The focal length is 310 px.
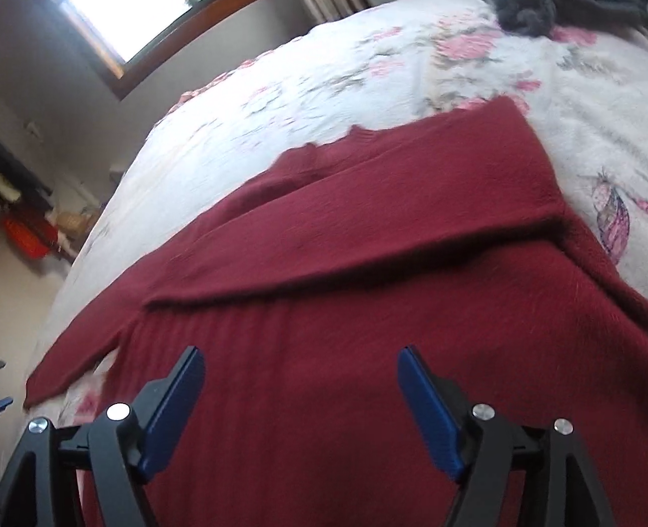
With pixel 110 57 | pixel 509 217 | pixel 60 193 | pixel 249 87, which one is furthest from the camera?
pixel 60 193

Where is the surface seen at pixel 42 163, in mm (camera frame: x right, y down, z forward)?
(-2118, -815, 1550)

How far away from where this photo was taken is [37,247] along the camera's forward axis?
4.504 ft

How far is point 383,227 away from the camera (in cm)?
19.5

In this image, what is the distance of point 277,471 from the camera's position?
0.433ft

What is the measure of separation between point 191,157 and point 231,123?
4.56 inches

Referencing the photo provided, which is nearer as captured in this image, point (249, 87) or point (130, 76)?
point (249, 87)

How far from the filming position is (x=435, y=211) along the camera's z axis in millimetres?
182

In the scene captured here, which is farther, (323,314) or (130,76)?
(130,76)

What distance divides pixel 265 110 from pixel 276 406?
570mm

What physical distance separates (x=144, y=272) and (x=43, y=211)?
1826 millimetres

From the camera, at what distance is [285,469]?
0.131 meters

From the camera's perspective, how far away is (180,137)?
0.795 m

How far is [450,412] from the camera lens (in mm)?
76

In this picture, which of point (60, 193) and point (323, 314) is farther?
point (60, 193)

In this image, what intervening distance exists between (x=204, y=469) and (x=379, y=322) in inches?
5.40

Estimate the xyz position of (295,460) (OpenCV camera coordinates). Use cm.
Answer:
(-1.2, 9.8, 13.3)

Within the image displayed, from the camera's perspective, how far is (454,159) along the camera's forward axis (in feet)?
0.666

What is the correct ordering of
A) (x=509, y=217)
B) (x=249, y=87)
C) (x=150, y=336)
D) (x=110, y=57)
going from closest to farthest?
(x=509, y=217) → (x=150, y=336) → (x=249, y=87) → (x=110, y=57)

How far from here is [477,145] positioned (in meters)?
0.201

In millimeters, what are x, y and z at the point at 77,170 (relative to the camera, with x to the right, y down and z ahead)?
(-1976, -797, 1861)

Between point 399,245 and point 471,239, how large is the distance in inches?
1.69

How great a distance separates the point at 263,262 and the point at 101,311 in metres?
0.283
